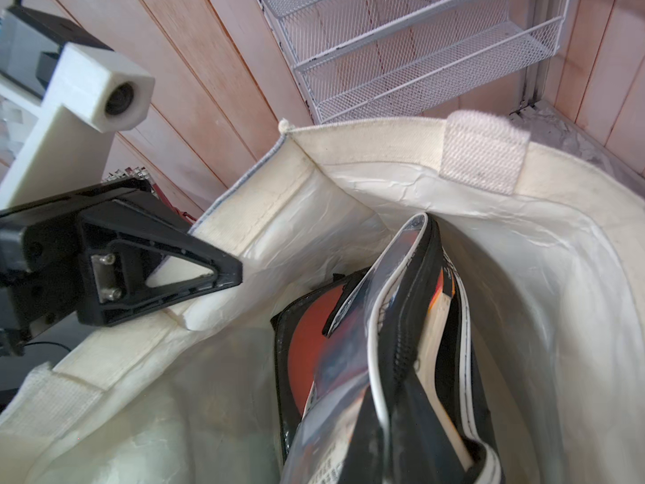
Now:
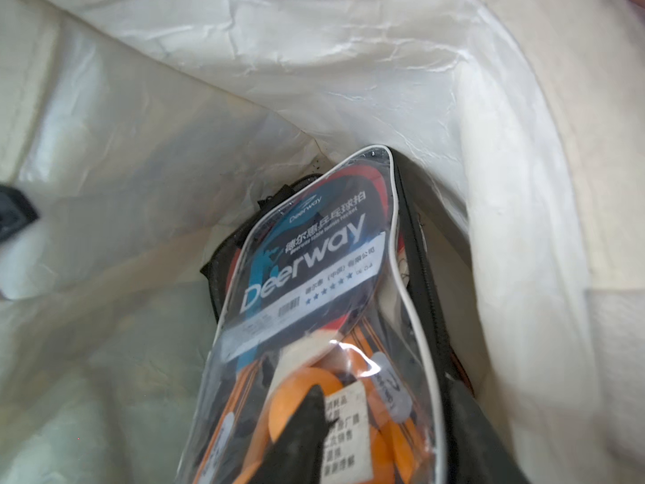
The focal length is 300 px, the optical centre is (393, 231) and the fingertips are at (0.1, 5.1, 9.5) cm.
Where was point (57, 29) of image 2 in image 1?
[309, 174]
